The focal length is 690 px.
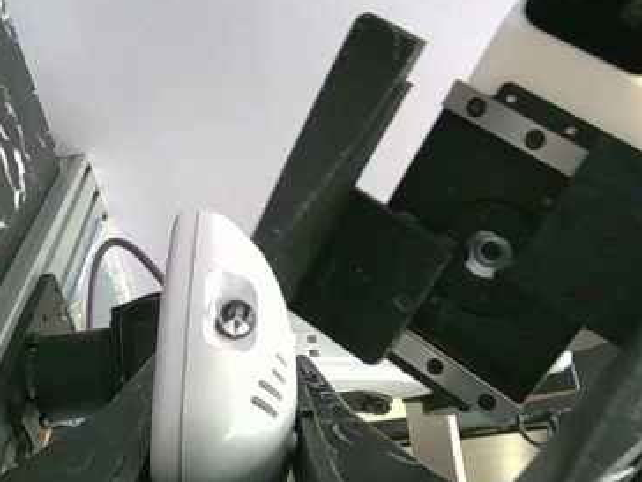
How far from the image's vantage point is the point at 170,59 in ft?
2.198

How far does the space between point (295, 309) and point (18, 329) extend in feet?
1.021

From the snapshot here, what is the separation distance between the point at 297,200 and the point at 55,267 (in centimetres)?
44.1

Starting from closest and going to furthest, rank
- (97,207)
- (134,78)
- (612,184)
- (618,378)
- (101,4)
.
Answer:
(618,378)
(612,184)
(101,4)
(134,78)
(97,207)

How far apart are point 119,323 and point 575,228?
337 millimetres

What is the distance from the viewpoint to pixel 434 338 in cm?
24.0

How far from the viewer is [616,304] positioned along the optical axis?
208 mm

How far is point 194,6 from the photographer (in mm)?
647

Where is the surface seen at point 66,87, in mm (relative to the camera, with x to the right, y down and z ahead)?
(-255, -154, 672)

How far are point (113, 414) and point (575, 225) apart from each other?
0.509 feet

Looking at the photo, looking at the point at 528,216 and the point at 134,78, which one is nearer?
the point at 528,216

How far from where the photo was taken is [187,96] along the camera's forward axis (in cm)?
69.1

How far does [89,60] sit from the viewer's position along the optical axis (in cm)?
66.1

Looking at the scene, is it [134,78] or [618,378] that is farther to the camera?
[134,78]

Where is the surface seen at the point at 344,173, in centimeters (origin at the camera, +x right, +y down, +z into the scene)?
(0.6, -1.9, 20.5)

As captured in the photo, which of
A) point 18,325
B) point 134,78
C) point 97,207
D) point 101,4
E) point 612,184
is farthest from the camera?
point 97,207

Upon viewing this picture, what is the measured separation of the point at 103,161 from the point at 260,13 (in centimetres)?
22.6

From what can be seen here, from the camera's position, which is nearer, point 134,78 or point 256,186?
point 134,78

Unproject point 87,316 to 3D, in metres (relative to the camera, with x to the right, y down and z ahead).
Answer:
(-0.226, 0.073, 0.640)

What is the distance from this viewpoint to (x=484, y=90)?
8.94 inches

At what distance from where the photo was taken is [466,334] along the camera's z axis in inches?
9.32

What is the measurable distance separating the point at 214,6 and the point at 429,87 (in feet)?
0.745

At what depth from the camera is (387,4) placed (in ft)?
2.181
